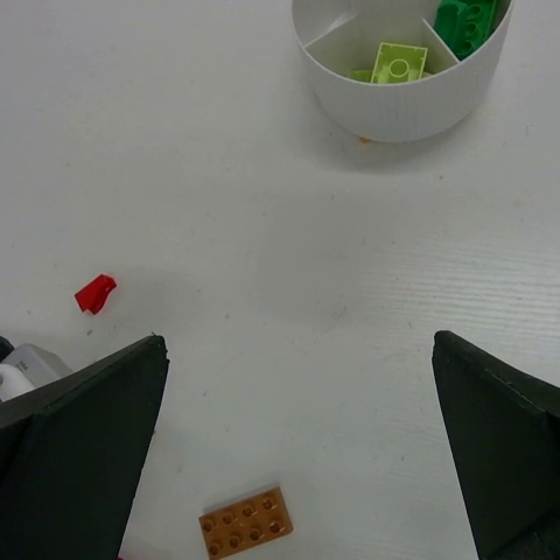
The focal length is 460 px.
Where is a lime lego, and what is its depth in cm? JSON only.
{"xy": [399, 60], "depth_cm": 30.3}
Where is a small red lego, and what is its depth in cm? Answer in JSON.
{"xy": [96, 293], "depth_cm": 39.3}
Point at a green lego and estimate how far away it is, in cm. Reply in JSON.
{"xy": [468, 21], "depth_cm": 32.0}
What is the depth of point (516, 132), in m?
0.362
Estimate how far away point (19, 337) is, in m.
0.416
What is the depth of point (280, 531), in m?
0.319
